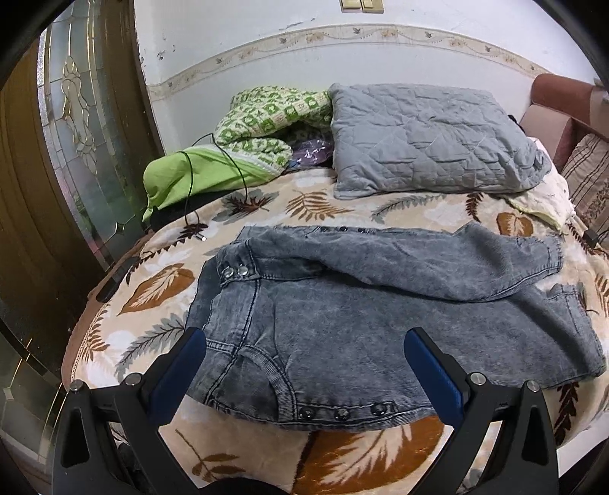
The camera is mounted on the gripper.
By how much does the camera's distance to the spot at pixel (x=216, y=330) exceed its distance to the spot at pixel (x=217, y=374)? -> 5.4 centimetres
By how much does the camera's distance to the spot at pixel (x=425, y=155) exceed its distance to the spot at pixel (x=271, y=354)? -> 22.9 centimetres
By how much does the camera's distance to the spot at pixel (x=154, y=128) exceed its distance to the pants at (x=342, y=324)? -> 58.6 centimetres
